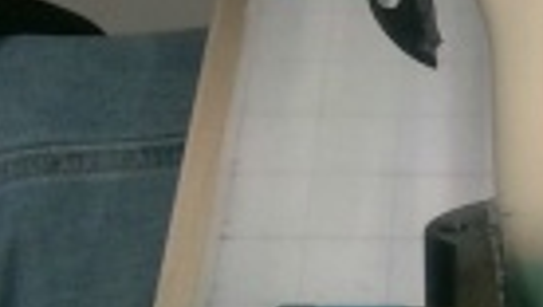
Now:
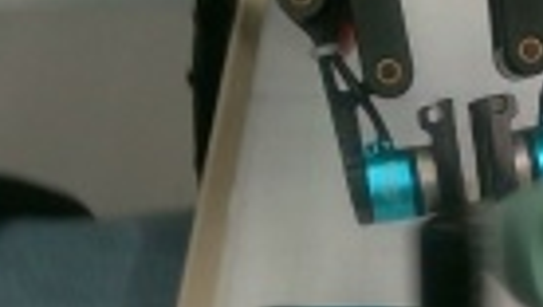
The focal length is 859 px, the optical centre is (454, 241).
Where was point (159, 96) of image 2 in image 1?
out of view
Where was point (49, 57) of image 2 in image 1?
out of view
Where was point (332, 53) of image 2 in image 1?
moved
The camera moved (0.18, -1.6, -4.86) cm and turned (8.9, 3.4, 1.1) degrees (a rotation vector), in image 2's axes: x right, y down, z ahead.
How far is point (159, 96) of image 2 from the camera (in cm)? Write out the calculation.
Same point in image 1: out of view, so can't triangulate
Estimated depth ≈ 123.3 cm
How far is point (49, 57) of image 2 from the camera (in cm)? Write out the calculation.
Same point in image 1: out of view, so can't triangulate
Estimated depth ≈ 128.5 cm
